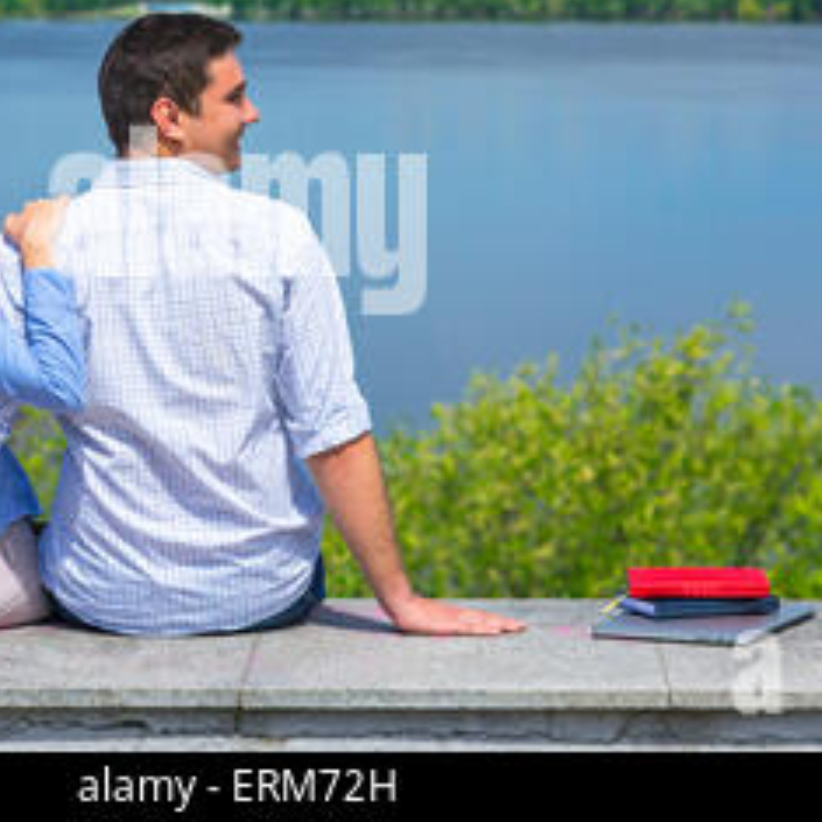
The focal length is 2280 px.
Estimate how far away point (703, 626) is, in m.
4.016
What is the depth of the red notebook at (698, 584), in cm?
408.2
